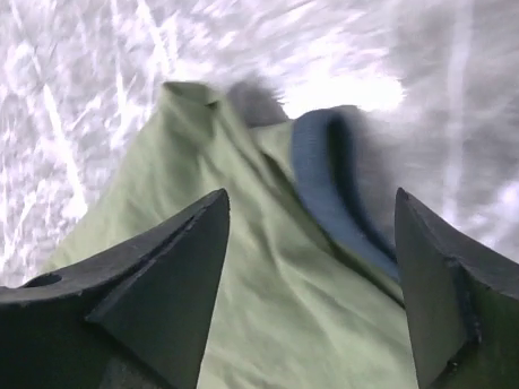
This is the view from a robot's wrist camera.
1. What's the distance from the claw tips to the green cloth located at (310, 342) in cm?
10.9 cm
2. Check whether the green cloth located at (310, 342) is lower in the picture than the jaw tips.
yes
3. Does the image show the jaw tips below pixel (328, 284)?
no
